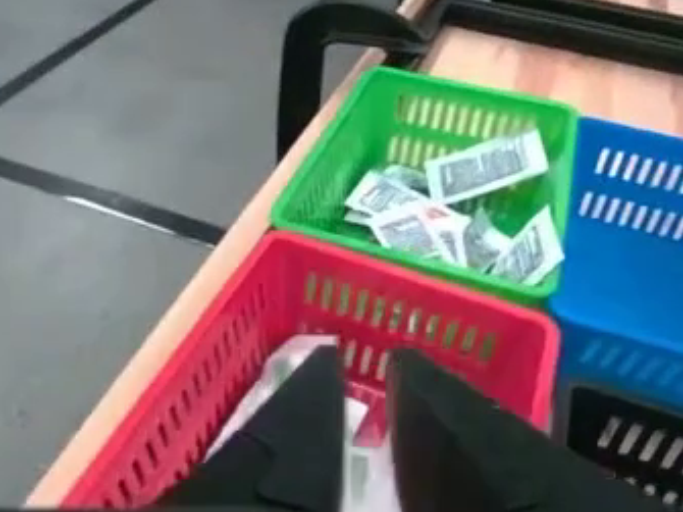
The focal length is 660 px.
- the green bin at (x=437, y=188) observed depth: 36.5 cm.
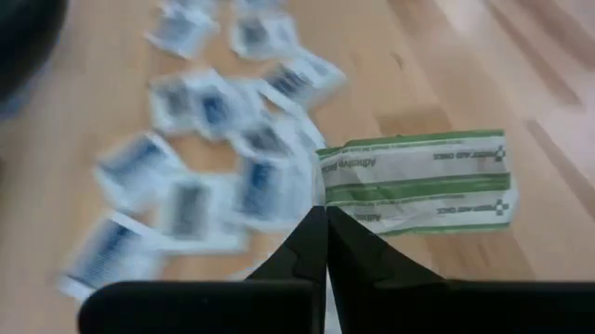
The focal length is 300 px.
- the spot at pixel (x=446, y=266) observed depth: 15.2 cm.
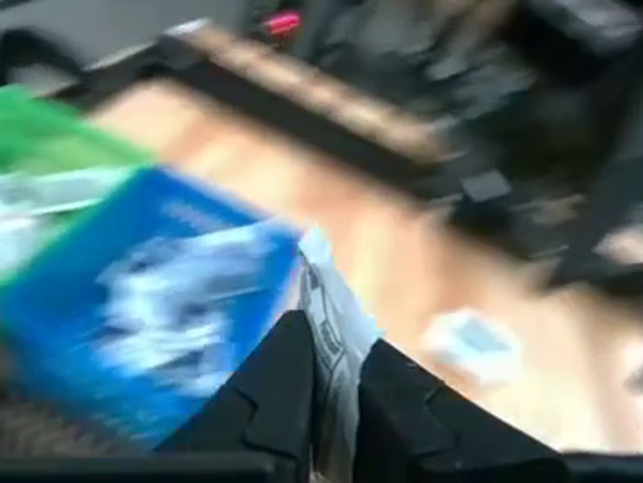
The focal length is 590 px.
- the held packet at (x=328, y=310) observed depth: 9.8 cm.
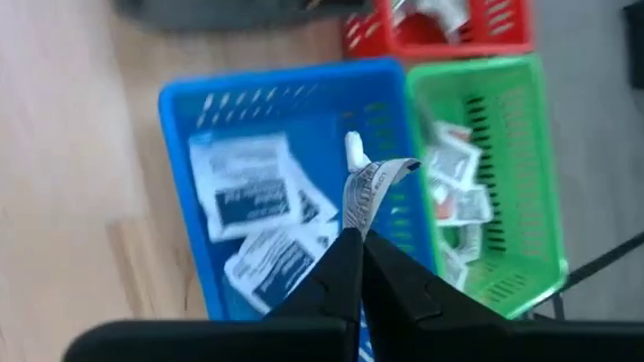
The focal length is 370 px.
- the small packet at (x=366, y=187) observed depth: 11.2 cm.
